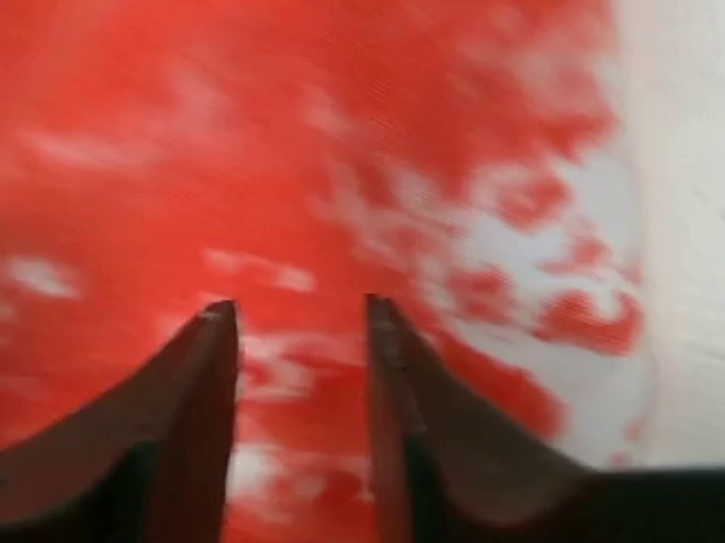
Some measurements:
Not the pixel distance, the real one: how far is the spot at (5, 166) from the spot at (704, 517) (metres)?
approx 0.214 m

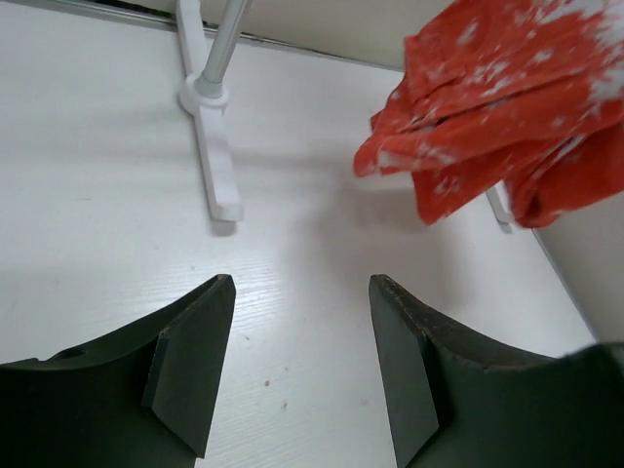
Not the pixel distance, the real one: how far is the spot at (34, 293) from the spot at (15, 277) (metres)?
approx 0.021 m

